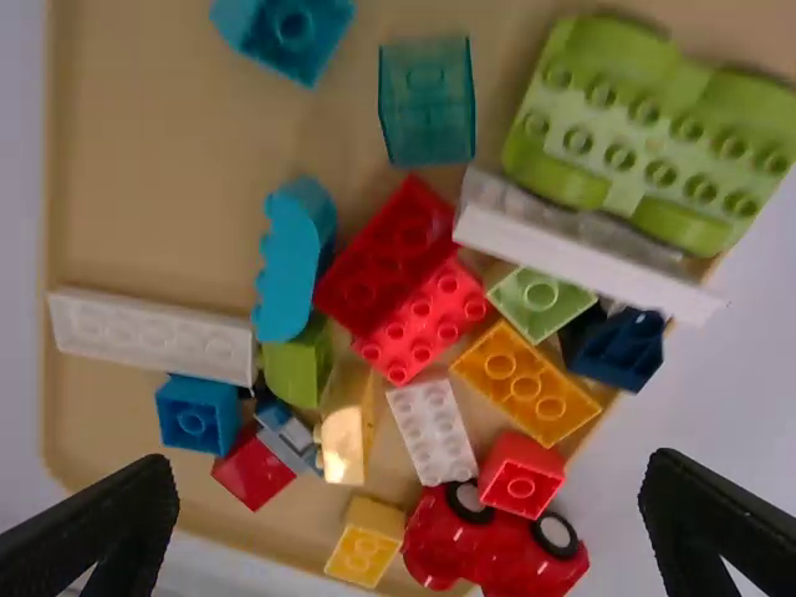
1. How far to the side of the end effector does the yellow block located at [371, 540] lie in cm? Positive means left.
2.1
2. By how much, and which way, is the green block located at [656, 137] off to the side of the gripper in cm? Positive means left.
-8.3
3. Hey, is the blue block located at [427, 93] within 6 centimeters of your fingertips right now?
no
4. In the picture from the camera on the wrist, what's the up/down difference between the yellow block located at [371, 540] and the gripper's direction line in cm? Count up as positive.
-16.4
